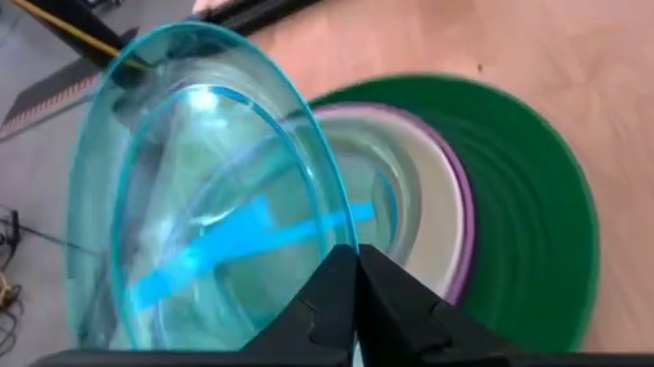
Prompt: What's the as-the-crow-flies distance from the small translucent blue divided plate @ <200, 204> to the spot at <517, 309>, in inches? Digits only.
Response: 5

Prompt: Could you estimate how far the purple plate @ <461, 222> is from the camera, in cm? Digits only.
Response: 19

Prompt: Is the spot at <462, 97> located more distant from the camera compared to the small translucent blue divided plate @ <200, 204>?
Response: yes

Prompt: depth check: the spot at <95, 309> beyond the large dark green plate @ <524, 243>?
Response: no

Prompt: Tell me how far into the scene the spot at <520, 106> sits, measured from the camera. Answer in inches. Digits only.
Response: 9

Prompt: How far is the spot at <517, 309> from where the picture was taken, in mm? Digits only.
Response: 173

